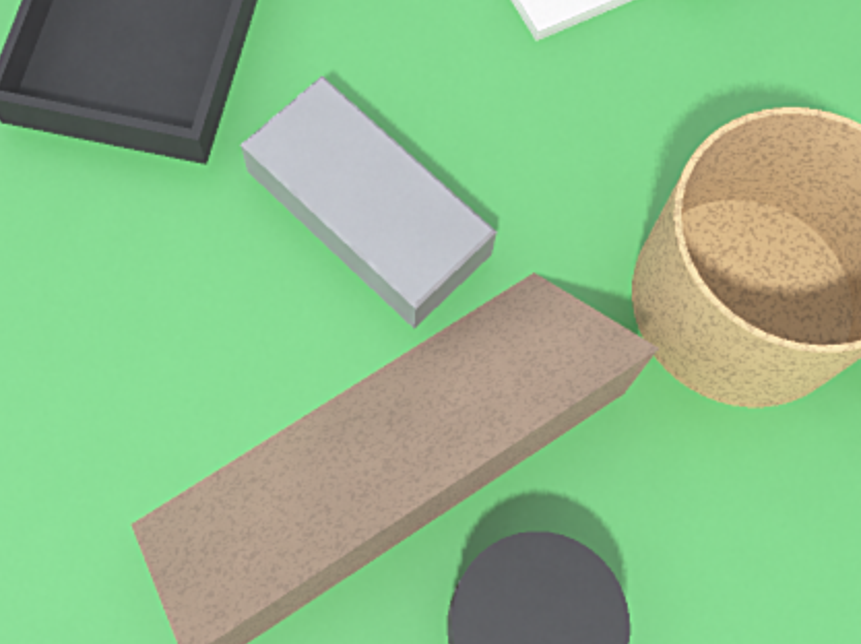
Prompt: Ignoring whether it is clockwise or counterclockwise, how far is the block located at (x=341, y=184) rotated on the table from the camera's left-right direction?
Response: around 44 degrees

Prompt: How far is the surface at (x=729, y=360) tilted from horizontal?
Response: around 89 degrees

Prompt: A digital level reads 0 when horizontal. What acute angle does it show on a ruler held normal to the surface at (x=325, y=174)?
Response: around 90 degrees

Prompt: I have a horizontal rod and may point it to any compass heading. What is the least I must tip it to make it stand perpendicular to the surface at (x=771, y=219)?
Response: around 89 degrees

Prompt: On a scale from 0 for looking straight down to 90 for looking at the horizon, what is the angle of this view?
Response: around 19 degrees

